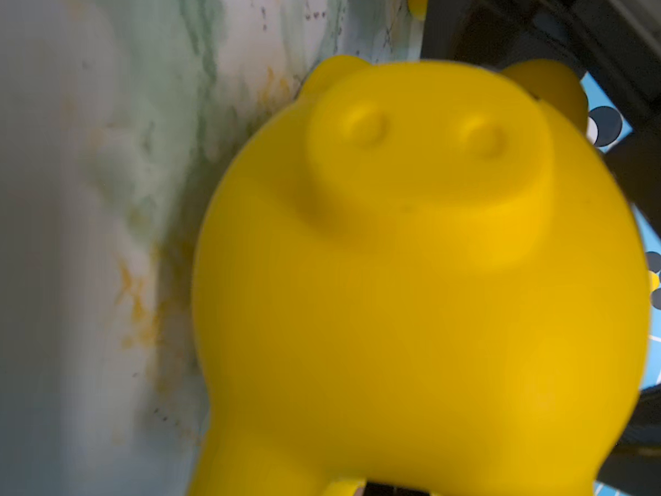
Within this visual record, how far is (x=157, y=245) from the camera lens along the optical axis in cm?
8.8

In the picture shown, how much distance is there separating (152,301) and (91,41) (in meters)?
0.05

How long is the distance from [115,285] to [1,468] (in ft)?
0.11

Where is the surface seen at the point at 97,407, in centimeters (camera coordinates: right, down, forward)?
(-4.8, 3.2, 8.6)

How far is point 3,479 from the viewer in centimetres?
7.2

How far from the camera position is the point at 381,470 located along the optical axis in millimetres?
64

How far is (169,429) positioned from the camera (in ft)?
0.35

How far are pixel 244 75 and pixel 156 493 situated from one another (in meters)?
0.11

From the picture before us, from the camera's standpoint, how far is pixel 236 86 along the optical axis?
0.317 feet

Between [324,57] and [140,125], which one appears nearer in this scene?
[140,125]

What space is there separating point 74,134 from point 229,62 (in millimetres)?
39

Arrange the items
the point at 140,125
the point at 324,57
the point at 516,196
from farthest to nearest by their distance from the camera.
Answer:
the point at 324,57
the point at 140,125
the point at 516,196

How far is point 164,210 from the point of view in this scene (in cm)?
8.7

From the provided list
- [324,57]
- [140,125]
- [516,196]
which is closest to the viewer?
[516,196]

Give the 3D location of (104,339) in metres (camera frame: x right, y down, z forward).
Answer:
(-0.045, 0.018, 0.082)

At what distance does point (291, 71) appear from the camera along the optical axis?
11.5 cm

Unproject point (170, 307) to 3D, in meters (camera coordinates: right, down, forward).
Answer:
(-0.038, 0.014, 0.097)

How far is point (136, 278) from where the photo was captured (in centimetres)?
8.6

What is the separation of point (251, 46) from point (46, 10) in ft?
0.15

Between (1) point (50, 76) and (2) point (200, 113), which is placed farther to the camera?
(2) point (200, 113)

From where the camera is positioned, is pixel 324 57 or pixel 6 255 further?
pixel 324 57

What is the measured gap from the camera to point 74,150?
68 mm

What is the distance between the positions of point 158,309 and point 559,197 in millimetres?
88
